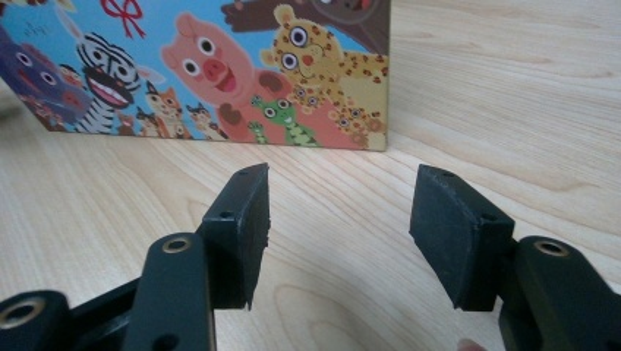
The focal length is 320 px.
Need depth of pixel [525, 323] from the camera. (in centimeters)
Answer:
7 centimeters
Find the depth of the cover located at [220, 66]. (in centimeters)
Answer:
17 centimeters
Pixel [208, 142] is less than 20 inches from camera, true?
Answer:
yes
